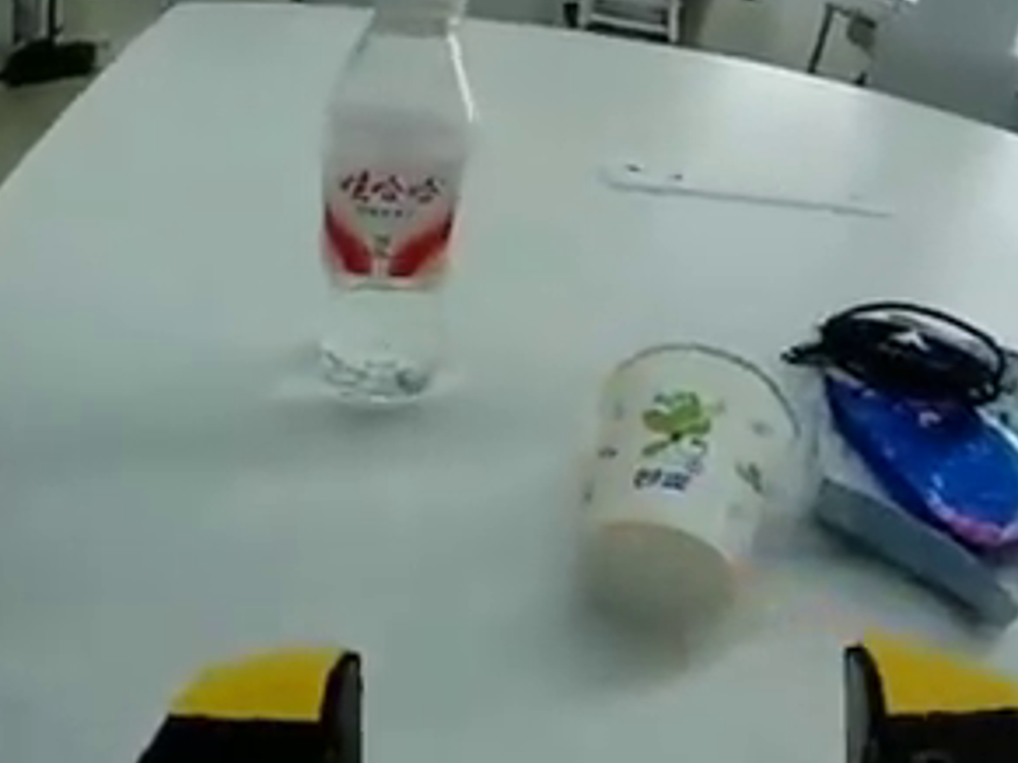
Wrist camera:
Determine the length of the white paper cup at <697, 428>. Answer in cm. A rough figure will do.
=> That's around 9 centimeters.
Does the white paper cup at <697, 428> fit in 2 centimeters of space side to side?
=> no
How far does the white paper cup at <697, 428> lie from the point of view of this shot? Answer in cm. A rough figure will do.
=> The camera is 23 centimeters from the white paper cup at <697, 428>.
